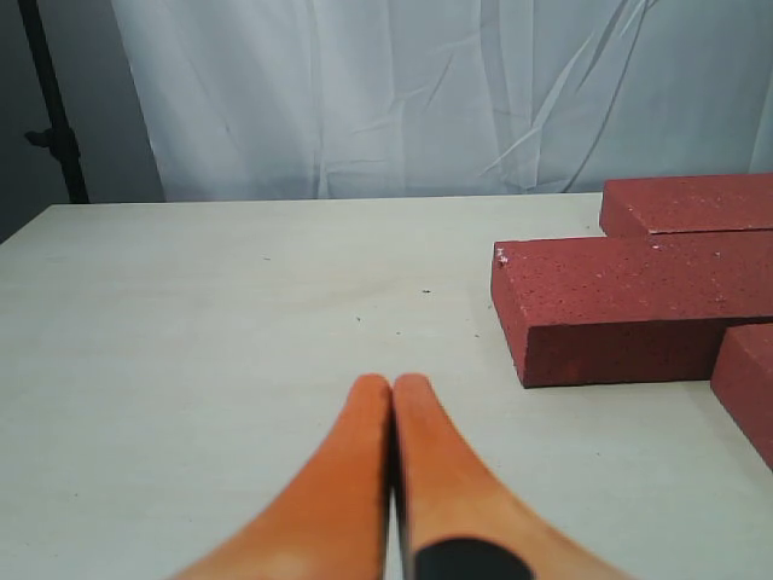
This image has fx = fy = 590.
Which way is the propped dark-red paver located at (x=594, y=308) from the fingertips, left or right, and how far (centimetres)? Number only. Count right as positive. -> +13.6
After going 10 cm forward, am I still short of the propped dark-red paver located at (x=594, y=308)? Write 1 for yes and 0 for no. -> 1
